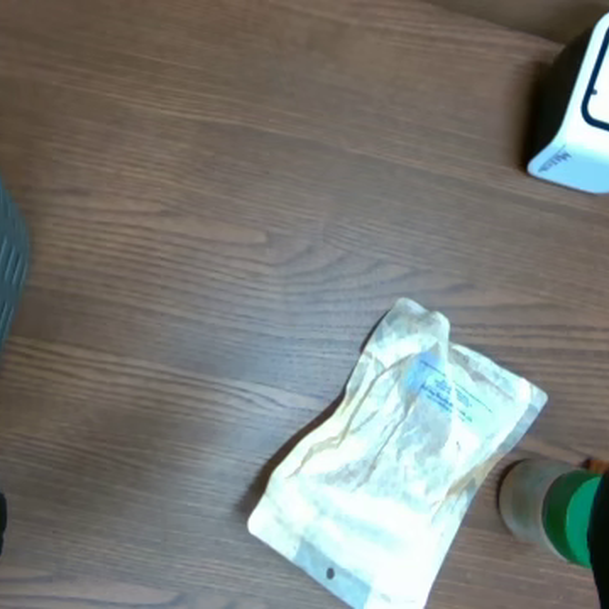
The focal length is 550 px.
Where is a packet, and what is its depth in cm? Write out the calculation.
Location: (373, 488)
Edges: (332, 415), (466, 510)
Span in pixels = √((466 - 332)² + (510 - 415)²) = 164 px
Physical span ≈ 12.3 cm
Distance = focal length · physical span / span in pixels = 550 · 12.3 / 164 = 41.2 cm
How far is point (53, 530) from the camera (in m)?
0.402
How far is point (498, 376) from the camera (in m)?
0.448
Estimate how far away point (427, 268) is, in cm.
47.3
